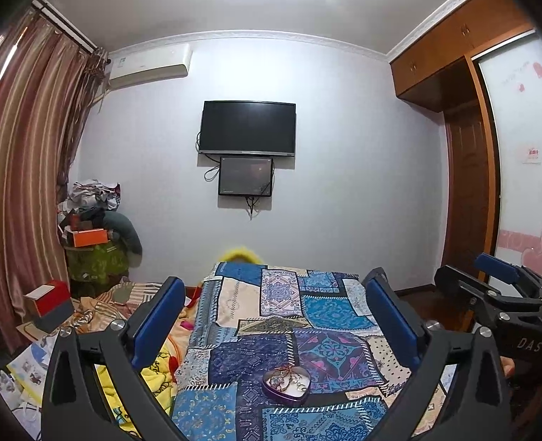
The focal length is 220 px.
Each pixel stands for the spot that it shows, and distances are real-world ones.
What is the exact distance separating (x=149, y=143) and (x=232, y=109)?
75.3cm

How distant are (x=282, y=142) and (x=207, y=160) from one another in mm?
591

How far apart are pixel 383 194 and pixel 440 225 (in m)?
0.883

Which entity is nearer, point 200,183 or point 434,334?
point 434,334

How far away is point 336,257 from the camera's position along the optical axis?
1763 millimetres

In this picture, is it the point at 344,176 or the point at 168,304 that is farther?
the point at 344,176

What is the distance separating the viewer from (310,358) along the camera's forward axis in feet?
1.455

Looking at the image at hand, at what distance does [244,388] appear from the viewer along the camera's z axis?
1.136 feet

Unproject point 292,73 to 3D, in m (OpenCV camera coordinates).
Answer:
(0.178, -1.272, 1.567)

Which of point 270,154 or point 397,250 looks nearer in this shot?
point 270,154

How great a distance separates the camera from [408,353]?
6.8cm

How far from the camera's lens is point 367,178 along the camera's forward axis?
171.2cm

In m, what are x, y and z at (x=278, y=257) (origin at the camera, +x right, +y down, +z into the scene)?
(0.063, 0.293, 1.723)

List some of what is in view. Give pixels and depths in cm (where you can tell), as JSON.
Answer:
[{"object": "TV", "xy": [247, 128], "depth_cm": 152.2}, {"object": "small purple heart-shaped tin", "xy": [286, 384], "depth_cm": 34.2}, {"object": "wardrobe", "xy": [466, 187]}, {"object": "blue patchwork bedspread", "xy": [332, 307], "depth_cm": 83.3}]

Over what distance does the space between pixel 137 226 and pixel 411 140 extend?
104.89 inches

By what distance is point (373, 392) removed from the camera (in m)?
0.318

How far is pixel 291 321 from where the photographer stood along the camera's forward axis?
2.184 feet

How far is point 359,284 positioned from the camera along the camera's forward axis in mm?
987
